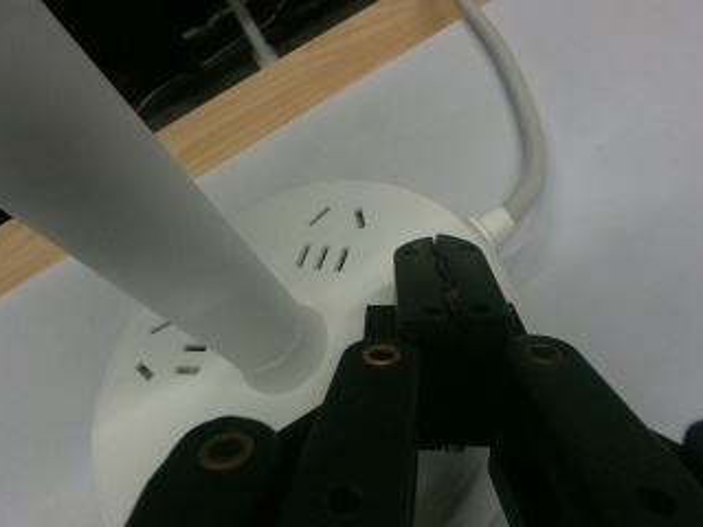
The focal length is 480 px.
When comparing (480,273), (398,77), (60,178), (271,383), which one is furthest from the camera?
(398,77)

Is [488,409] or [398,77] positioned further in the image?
[398,77]

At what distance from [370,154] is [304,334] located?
10.6 centimetres

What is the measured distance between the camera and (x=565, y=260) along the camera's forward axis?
141 mm

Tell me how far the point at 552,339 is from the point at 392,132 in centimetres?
14.2

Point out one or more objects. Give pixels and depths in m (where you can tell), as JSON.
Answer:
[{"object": "cord", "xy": [530, 135]}, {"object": "lamp stem", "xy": [130, 207], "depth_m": 0.073}]

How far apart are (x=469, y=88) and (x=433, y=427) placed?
0.526 ft

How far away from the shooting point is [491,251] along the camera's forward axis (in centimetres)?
11.6

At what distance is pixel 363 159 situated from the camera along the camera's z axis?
19.7cm

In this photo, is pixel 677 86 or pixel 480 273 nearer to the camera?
pixel 480 273

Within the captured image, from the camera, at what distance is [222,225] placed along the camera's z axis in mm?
90

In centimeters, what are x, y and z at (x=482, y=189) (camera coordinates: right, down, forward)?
(4.7, -2.6, 16.7)

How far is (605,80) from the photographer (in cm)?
17.4

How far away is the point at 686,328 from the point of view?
0.118m

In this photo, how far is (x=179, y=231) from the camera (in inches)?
3.16

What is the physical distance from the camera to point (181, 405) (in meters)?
0.125

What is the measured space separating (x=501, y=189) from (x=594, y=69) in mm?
68

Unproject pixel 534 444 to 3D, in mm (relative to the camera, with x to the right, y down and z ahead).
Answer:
(24, 24, 61)
